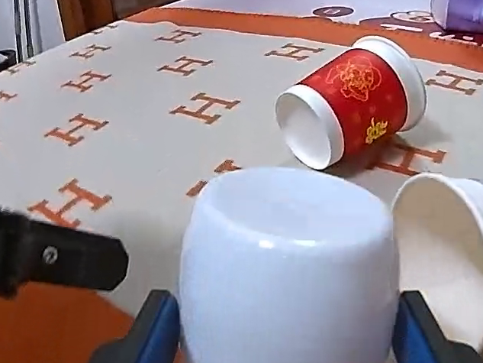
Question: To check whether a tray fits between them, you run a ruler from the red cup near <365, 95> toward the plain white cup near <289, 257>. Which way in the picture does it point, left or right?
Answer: Left

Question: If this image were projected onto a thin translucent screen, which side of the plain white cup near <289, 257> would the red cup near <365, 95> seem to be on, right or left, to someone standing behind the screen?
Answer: Left

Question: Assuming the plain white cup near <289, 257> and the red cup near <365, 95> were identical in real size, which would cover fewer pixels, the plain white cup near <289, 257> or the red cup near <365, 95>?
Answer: The red cup

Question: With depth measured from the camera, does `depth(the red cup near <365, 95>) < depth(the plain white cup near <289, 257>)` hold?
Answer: No

